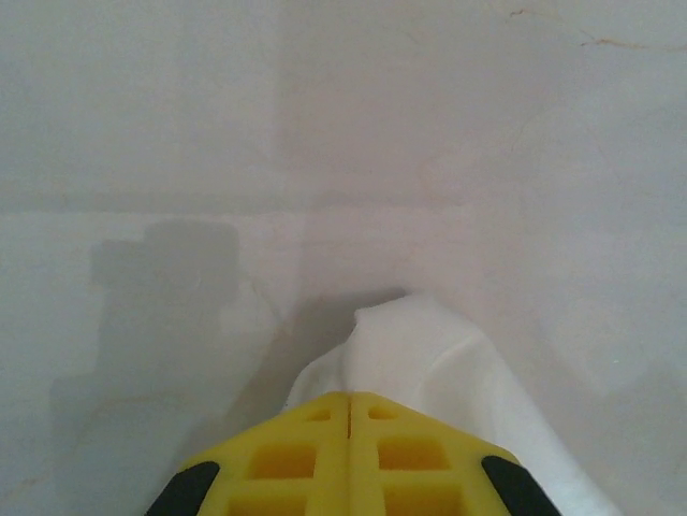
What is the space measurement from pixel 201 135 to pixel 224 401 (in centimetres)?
6.4

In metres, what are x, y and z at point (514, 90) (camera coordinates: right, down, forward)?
(0.055, -0.054, 0.135)

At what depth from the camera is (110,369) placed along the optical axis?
0.093 m

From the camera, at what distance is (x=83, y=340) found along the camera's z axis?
9.1 centimetres

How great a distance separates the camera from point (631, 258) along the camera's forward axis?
156mm

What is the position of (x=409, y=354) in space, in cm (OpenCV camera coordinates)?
(1.8, 2.6, 11.4)

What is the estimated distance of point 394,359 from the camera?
4.40 inches

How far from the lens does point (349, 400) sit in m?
0.086

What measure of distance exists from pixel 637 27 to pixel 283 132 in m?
0.145

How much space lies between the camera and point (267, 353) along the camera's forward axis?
10.6cm

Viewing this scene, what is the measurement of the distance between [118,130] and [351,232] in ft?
0.198

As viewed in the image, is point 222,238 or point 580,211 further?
point 580,211

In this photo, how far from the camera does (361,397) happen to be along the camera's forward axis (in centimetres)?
8.8

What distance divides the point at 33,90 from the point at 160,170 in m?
0.029

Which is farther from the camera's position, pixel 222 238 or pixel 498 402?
pixel 498 402

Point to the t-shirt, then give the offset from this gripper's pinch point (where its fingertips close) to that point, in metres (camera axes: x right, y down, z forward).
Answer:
(419, 344), offset (0.019, -0.011, 0.022)

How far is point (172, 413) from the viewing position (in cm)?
9.7

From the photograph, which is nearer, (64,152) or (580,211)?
(64,152)
